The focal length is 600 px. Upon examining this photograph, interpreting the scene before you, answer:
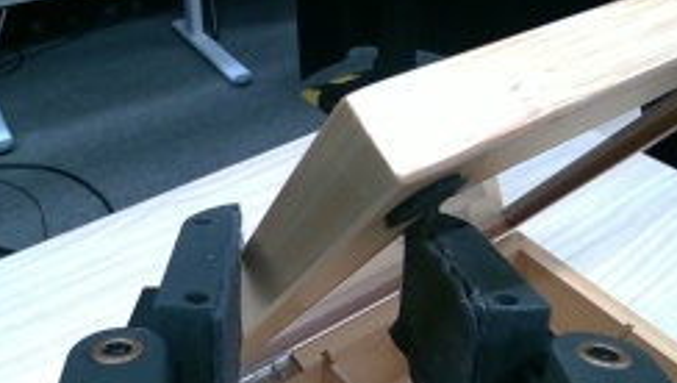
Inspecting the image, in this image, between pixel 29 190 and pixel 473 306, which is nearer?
pixel 473 306

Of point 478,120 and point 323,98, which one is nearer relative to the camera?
point 478,120

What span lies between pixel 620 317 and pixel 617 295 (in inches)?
5.04

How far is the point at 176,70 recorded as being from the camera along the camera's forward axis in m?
1.995

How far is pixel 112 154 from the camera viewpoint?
5.264 ft

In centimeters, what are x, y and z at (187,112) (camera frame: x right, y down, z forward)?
(-45.7, -23.7, 179.1)

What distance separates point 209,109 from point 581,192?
4.744 feet

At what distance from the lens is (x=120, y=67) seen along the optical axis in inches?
78.14

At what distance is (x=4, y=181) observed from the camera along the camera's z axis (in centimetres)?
147.6

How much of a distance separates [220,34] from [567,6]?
4.267 ft

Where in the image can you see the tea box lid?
[517,90]

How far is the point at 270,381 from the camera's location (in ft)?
0.911

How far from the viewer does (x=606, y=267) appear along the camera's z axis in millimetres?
456

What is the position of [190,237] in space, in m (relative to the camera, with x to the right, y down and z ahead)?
(-0.023, 0.007, 0.092)

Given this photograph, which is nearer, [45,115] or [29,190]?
[29,190]

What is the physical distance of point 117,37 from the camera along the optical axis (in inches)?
85.59

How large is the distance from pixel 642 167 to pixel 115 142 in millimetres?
1409

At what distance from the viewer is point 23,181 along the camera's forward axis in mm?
1482
